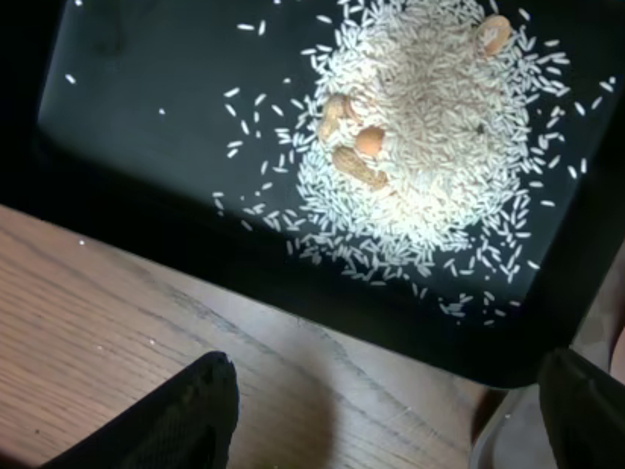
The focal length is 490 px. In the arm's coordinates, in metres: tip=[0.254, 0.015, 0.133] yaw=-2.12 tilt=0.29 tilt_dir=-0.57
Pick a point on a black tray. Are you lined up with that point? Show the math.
Black tray: pixel (18, 110)
Spot straight below the gripper: (381, 226)
Gap right in the image: about -0.163 m
Gap up in the image: about 0.053 m
Image right, in the arm's axes = (cos(yaw), sin(yaw)) = (cos(-2.12), sin(-2.12)) = (-0.522, -0.853)
Image up, in the arm's axes = (-sin(yaw), cos(yaw)) = (0.853, -0.522)
Move = gap right * image right + gap up * image up = -0.163 * (-0.522, -0.853) + 0.053 * (0.853, -0.522) = (0.130, 0.111) m
Target = tip + move = (0.254, 0.015) + (0.130, 0.111) = (0.384, 0.126) m
Distance to move = sqrt(0.130^2 + 0.111^2) = 0.171 m
Lined up (within 0.02 m)? 0.171 >= 0.02, so no
